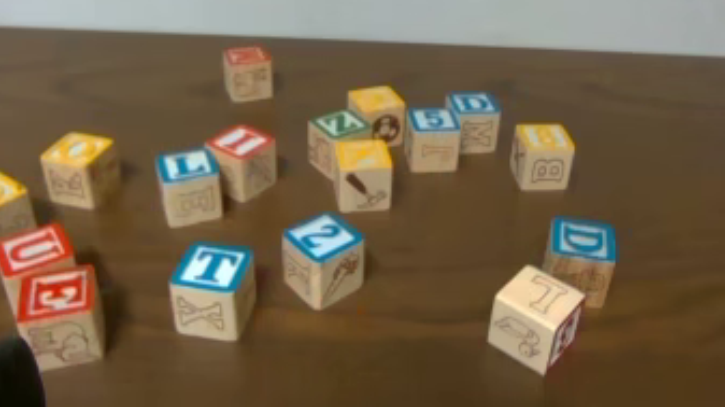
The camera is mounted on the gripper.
Seen from the camera, to align the gripper with the ball block at <543, 143>, should I move the gripper left or right?
right

Is the pixel column number of the ball block at <543, 143> higher than that of the image's centre column?
yes

Which side edge of the frame is the blue-faced cube at <211, 281> farthest from: left or right?
right

